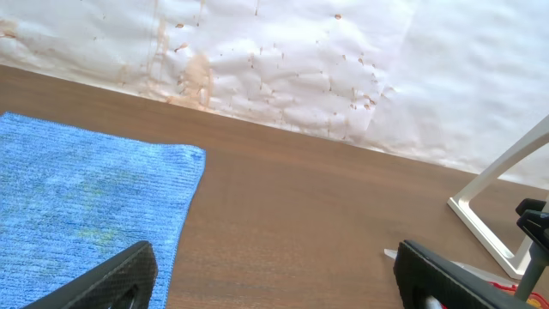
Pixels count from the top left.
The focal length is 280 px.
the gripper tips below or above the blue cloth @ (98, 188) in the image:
below
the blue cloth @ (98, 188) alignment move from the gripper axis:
0.216 m left and 0.108 m down
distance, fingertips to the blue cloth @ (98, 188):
0.309 m
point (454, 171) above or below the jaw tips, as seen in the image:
above
